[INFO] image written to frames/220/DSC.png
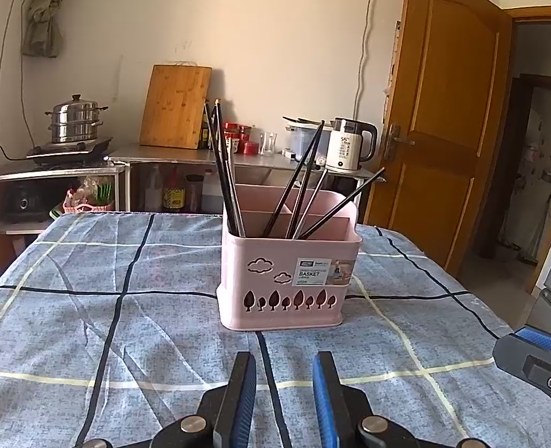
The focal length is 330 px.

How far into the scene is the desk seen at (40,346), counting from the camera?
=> 259 mm
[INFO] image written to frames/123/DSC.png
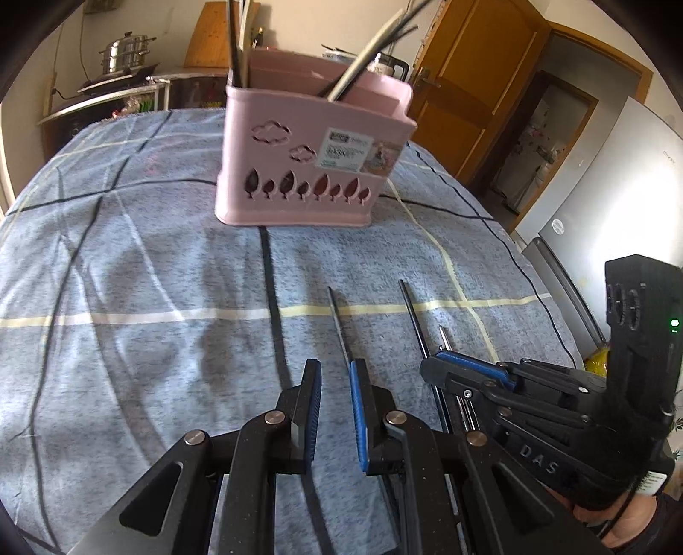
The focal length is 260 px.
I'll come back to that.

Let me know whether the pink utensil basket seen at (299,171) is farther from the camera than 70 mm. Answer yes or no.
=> yes
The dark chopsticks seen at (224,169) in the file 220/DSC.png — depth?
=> 325 mm
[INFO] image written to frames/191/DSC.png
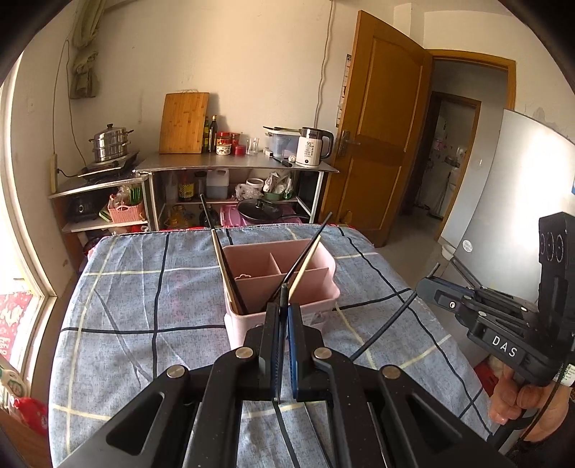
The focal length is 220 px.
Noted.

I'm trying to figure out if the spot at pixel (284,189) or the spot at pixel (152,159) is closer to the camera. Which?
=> the spot at pixel (152,159)
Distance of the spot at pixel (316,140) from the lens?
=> 1147 mm
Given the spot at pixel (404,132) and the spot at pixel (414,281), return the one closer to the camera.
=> the spot at pixel (404,132)
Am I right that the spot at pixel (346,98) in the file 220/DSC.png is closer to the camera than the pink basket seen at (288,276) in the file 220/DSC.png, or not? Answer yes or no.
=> no
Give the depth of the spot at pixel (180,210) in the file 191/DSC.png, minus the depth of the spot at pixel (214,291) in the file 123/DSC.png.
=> 1279 mm
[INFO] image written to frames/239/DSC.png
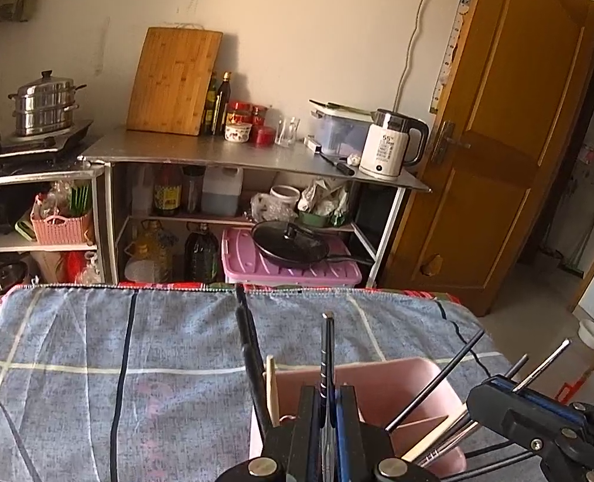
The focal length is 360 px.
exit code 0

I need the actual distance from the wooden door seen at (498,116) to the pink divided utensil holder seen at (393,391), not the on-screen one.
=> 1429 mm
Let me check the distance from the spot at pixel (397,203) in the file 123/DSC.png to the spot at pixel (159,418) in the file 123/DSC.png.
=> 304 mm
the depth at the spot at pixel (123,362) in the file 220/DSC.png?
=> 268 mm
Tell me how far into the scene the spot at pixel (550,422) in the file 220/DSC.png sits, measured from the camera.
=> 216 mm
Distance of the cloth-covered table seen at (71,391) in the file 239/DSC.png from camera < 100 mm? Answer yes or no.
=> no
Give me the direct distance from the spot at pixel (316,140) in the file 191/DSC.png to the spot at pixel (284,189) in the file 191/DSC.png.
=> 516 mm
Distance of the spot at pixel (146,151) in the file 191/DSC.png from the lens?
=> 1223 mm
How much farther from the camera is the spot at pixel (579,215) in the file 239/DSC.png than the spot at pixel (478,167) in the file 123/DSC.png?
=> 1314 mm
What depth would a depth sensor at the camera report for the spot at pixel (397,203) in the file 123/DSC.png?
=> 292 mm
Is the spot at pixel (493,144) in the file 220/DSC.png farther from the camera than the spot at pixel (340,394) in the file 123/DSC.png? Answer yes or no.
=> yes
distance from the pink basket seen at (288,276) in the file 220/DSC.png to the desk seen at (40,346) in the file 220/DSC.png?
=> 280 mm
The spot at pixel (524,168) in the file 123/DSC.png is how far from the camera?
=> 2611 mm
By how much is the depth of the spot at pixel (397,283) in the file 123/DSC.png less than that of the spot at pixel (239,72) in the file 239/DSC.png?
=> 1162 mm
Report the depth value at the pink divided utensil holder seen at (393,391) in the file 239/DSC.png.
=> 263 mm
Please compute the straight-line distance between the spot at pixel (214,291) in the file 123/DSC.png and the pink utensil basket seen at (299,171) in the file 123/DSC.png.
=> 107 mm
